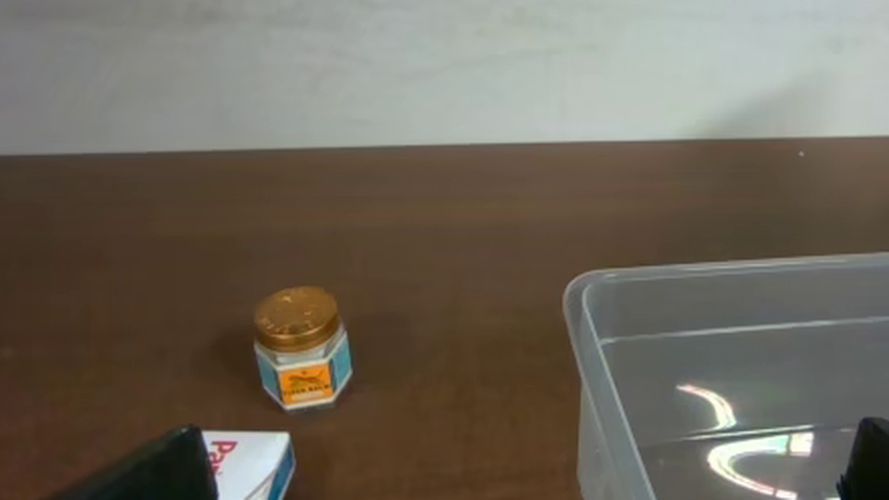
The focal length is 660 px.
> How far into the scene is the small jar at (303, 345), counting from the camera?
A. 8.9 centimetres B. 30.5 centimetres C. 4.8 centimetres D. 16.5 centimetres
B
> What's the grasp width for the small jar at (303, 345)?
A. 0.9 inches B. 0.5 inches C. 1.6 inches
C
